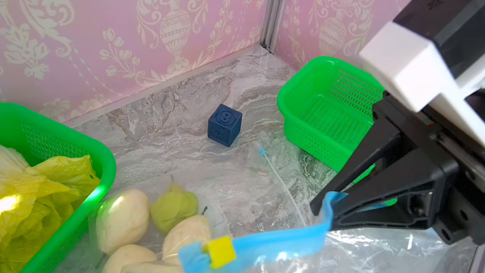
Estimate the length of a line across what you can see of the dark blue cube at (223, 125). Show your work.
Physical size ≈ 7.5 cm
Edge pixels: (216, 142), (232, 108)
Size in the image = √((232 - 216)² + (142 - 108)²) = 38 px
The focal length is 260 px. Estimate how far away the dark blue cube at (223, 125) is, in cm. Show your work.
Distance from the camera = focal length · physical size / size in the image = 260 · 7.5 / 38 = 51.3 cm
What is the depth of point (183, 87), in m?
0.65
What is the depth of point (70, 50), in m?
0.47
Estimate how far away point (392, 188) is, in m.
0.16
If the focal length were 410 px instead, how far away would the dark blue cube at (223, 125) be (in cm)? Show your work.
Distance from the camera = focal length · physical size / size in the image = 410 · 7.5 / 38 = 80.9 cm
